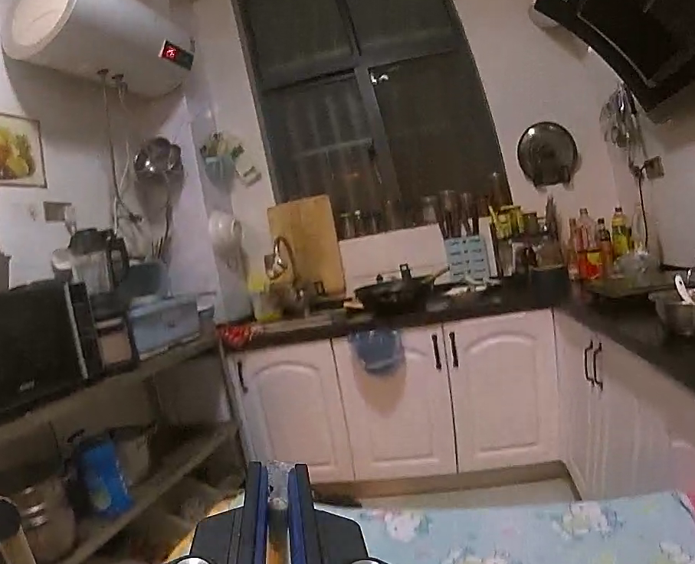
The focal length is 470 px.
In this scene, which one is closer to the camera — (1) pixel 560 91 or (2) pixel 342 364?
(2) pixel 342 364

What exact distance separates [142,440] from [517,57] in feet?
7.447

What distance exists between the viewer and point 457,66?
2141mm

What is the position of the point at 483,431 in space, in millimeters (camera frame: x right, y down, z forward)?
(512, 524, 1615)

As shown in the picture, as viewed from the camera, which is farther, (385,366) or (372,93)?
(372,93)

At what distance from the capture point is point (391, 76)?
7.396 feet

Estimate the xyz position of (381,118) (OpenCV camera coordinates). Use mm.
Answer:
(191, -826, 2283)

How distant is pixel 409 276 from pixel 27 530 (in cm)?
174.2

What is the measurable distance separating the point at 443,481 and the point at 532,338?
63.7 centimetres

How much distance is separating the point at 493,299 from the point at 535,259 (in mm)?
427

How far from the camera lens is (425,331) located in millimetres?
1630

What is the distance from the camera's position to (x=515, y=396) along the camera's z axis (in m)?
1.578

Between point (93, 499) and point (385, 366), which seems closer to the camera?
point (93, 499)

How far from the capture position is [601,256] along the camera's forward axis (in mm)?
1648

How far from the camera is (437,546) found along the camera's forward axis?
545mm

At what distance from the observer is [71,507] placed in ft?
2.832

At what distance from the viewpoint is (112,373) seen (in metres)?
1.156

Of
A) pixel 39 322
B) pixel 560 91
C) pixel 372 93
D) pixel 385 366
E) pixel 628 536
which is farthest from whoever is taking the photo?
pixel 372 93

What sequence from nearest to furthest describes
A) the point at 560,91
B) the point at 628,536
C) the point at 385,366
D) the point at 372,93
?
the point at 628,536
the point at 385,366
the point at 560,91
the point at 372,93

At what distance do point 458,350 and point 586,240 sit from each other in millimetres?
686

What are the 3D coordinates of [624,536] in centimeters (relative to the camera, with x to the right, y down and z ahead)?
(37.6, 30.1, 46.8)

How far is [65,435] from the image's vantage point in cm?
128.6

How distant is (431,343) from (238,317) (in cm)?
97.0
